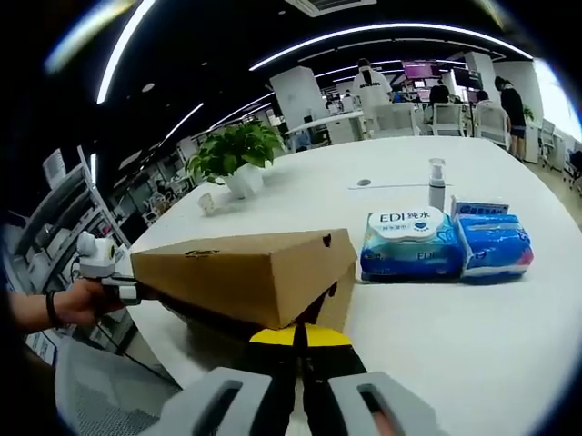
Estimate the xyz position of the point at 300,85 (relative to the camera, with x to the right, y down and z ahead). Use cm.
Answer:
(2.3, -405.4, 409.0)

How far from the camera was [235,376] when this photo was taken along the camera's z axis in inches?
2.14

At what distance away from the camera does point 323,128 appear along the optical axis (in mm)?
3925

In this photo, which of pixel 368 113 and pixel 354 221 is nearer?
pixel 354 221

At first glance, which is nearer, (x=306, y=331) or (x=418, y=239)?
(x=306, y=331)

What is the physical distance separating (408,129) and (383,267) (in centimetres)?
209.1

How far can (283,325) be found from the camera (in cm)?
8.9

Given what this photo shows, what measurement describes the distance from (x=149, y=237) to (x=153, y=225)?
330mm

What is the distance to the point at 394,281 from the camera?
240 millimetres

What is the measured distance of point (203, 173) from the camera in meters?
0.665

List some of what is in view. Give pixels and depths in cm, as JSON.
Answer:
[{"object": "small pump bottle", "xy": [437, 184], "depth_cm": 23.8}]

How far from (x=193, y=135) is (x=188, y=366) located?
6.671 m

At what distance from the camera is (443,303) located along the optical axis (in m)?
0.180

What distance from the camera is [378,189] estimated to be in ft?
1.488

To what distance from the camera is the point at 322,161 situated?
806mm

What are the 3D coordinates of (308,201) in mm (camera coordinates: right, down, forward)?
(25, -91, 523)

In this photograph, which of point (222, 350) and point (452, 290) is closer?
point (452, 290)

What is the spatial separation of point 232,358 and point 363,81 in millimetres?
2995
